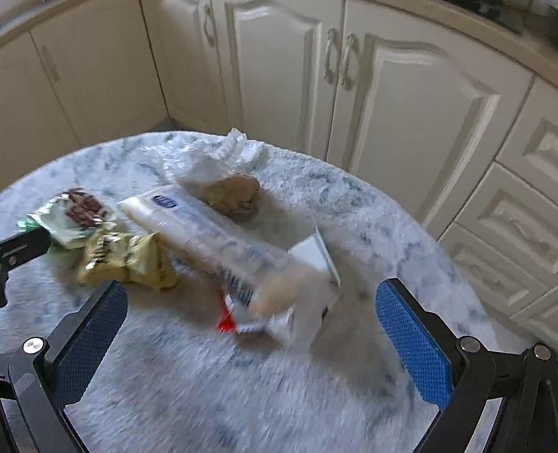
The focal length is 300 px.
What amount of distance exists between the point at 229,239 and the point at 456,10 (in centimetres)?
55.7

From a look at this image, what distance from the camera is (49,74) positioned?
0.686 metres

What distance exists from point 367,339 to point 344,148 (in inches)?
26.97

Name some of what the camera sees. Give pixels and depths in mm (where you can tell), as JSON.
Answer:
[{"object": "small red wrapper", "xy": [226, 312], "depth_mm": 178}, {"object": "long clear packet", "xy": [217, 240]}, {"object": "white carton", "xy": [315, 283], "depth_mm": 161}]

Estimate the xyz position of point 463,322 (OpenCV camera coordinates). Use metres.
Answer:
(0.130, 0.070, 0.175)

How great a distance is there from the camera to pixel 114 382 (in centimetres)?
15.0

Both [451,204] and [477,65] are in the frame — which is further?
[451,204]

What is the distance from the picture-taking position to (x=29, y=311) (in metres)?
0.166

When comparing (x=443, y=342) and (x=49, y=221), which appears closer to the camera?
(x=443, y=342)

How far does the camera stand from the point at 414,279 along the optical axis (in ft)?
0.636

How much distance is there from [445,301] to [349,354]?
0.261 feet

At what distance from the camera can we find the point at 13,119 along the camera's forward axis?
659mm

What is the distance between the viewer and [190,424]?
0.141 metres

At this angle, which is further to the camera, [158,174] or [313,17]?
[313,17]

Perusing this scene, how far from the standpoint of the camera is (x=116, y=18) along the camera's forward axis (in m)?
0.758

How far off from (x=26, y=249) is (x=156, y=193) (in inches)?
3.85

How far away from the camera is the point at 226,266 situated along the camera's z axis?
0.497 ft

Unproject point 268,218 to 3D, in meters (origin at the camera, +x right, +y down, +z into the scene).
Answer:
(-0.008, -0.005, 0.219)
